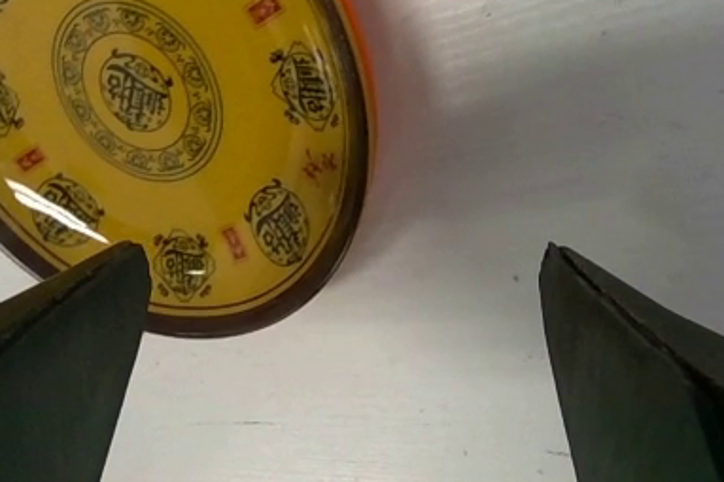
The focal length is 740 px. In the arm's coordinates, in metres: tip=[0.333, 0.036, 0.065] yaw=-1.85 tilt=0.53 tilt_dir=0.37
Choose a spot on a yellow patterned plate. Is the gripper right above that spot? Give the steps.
Yellow patterned plate: at (120, 50)
Going straight down, the gripper lands at: (419, 154)
Gap right in the picture ≈ -0.083 m
Gap up in the picture ≈ 0.023 m
Picture right, in the arm's axes = (cos(yaw), sin(yaw)) = (cos(-1.85), sin(-1.85)) = (-0.276, -0.961)
Picture up, in the arm's axes = (-sin(yaw), cos(yaw)) = (0.961, -0.276)
Move = gap right × picture right + gap up × picture up = -0.083 × (-0.276, -0.961) + 0.023 × (0.961, -0.276) = (0.045, 0.073) m
New position = tip + move = (0.333, 0.036) + (0.045, 0.073) = (0.378, 0.109) m
Distance to move = √(0.045² + 0.073²) = 0.086 m
Lined up (within 0.02 m)? 0.086 ≥ 0.02, so no
